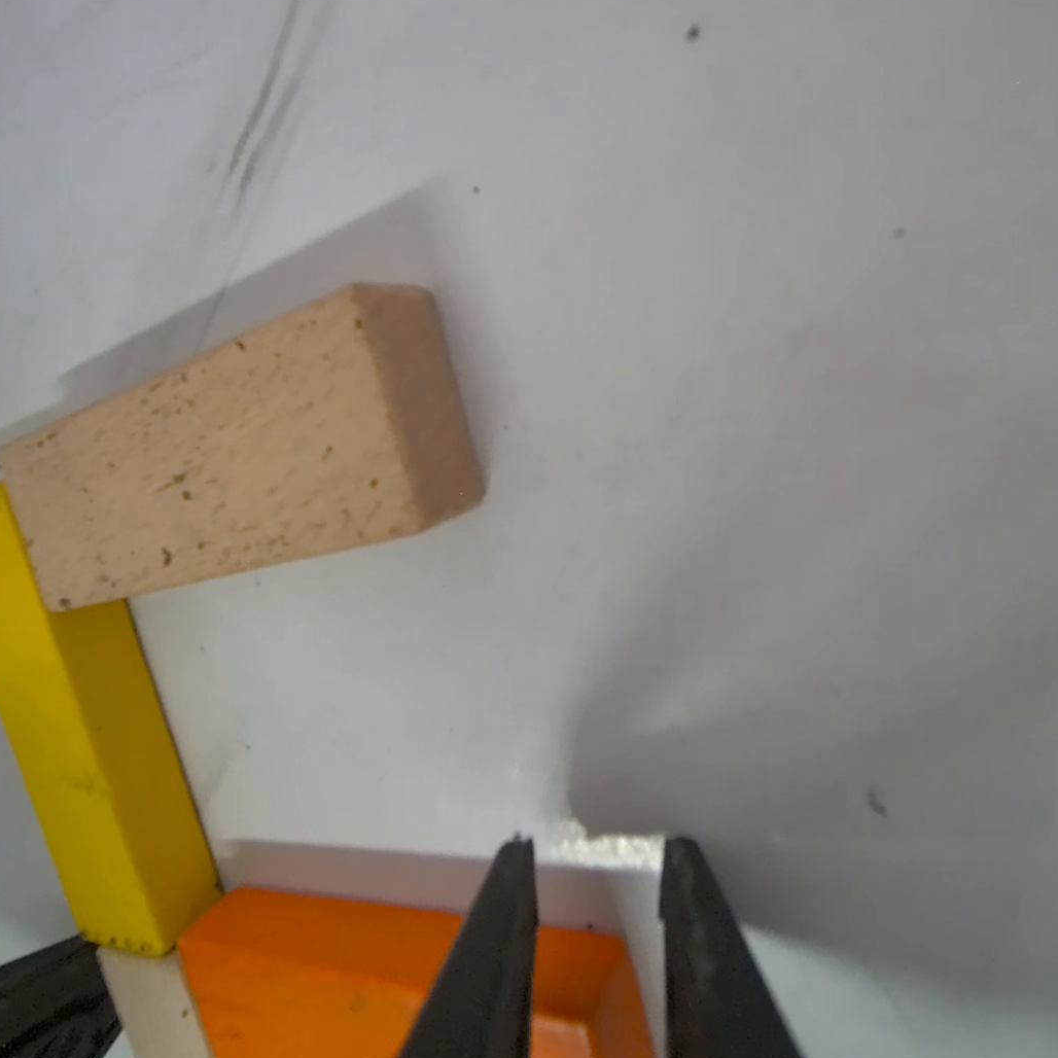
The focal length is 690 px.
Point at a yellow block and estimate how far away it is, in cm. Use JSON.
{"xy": [63, 663], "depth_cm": 12.4}
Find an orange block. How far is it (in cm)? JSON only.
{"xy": [310, 972], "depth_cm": 11.3}
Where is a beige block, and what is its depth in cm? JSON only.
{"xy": [296, 449], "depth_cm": 8.9}
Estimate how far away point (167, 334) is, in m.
0.114
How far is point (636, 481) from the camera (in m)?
0.086
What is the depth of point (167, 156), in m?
0.105
